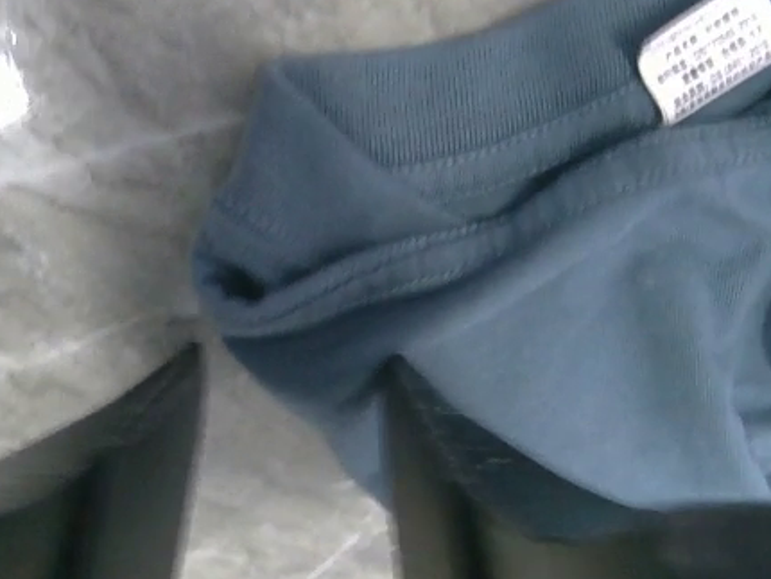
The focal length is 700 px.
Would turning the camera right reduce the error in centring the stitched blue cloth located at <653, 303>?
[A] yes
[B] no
A
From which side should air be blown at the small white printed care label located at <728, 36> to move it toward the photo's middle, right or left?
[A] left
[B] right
B
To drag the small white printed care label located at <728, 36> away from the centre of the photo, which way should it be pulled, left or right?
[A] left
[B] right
B
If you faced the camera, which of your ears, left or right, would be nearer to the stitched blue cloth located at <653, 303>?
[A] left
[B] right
A
